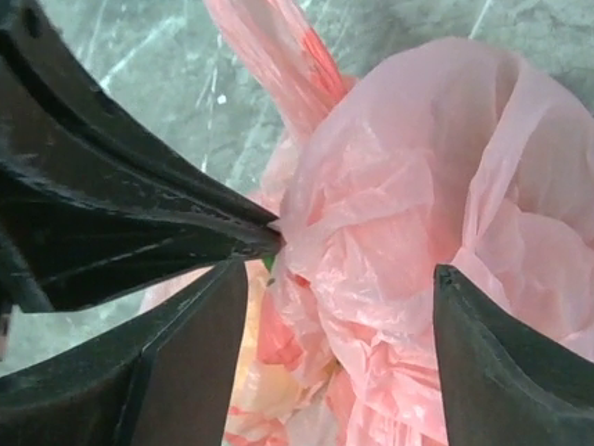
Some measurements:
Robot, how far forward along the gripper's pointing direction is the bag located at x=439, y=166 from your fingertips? 5.9 cm ahead.
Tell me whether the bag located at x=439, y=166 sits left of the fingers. no
